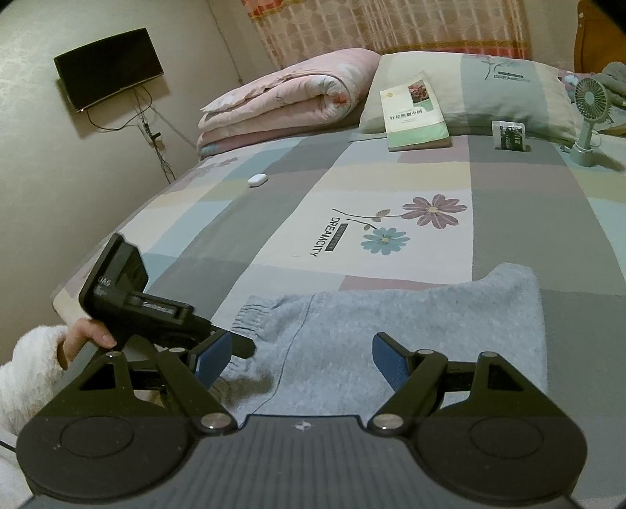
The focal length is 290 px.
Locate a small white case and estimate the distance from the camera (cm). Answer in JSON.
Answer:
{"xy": [257, 179], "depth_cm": 77.2}

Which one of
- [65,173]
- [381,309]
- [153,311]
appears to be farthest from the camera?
[65,173]

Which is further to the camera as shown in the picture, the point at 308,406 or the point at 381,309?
the point at 381,309

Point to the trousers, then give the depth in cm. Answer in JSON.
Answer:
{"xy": [411, 325], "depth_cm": 27.3}

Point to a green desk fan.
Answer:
[591,114]

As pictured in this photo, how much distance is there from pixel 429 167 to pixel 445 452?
0.63 meters

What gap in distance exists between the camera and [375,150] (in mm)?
713

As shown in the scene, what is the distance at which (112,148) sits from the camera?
4.540 ft

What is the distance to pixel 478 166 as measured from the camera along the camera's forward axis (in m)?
0.51

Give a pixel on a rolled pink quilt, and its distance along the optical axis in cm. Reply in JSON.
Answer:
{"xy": [282, 102], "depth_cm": 97.7}

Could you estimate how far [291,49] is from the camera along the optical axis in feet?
6.76

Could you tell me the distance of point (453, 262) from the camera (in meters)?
0.35

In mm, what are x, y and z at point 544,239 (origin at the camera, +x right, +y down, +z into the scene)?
(341, -43, 310)

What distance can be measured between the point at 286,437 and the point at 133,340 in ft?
0.85

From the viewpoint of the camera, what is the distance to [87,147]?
48.51 inches

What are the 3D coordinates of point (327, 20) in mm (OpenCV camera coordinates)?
(183, -2086, 1758)

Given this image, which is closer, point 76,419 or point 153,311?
point 76,419

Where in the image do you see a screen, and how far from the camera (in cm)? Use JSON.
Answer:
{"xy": [110, 67], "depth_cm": 114.2}

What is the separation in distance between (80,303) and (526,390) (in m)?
0.32

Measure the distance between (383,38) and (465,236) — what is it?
229.0 cm

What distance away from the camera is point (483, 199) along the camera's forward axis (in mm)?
423

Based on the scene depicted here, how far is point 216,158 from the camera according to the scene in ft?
4.16

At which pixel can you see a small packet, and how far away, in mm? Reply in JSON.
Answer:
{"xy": [509, 135], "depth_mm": 490}
